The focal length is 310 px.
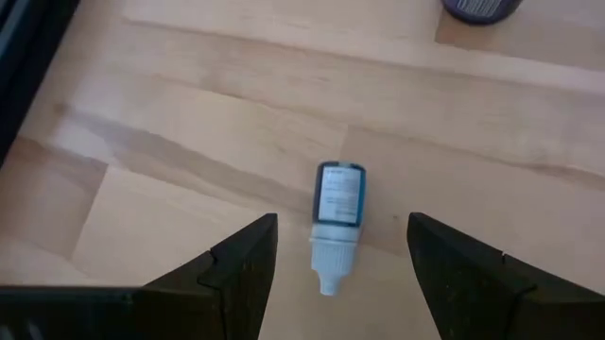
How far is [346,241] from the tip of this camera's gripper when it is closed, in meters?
0.008

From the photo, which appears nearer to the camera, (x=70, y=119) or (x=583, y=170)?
(x=583, y=170)

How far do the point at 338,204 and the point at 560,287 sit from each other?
66 millimetres

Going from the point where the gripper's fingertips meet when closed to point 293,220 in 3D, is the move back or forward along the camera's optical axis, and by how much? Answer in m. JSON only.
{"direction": "forward", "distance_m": 0.021}

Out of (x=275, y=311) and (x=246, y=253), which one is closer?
(x=246, y=253)

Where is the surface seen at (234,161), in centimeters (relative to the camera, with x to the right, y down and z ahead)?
(-3.2, -0.5, 13.8)

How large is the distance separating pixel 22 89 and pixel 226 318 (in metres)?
0.17

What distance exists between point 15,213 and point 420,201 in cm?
19.0

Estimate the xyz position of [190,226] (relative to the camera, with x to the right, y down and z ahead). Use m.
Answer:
(-0.051, 0.024, 0.136)

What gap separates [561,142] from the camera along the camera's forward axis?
122 millimetres

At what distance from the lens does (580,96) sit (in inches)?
4.89

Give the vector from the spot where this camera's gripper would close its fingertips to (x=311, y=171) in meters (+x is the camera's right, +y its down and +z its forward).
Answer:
(-0.007, -0.020, 0.024)

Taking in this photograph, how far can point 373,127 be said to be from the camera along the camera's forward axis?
13.3 cm

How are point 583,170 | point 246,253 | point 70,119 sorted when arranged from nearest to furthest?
point 246,253 < point 583,170 < point 70,119

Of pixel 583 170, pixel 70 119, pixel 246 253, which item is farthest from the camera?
pixel 70 119

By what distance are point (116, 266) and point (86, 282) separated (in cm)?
1.6

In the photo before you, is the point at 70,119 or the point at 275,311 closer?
the point at 275,311

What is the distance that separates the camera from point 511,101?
0.418 ft

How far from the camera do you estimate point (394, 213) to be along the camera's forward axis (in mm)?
126

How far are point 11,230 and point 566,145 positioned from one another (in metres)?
0.25

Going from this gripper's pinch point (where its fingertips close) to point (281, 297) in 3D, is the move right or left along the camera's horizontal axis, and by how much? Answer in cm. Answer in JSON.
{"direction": "left", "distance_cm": 2.0}

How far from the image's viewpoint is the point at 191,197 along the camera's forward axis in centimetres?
13.8

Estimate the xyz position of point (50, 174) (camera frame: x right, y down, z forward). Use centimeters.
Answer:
(-12.5, 0.1, 14.9)

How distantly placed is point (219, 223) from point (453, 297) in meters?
0.10

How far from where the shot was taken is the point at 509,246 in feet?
0.39

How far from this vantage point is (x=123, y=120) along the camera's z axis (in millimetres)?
149

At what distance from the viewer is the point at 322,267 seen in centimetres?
11.2
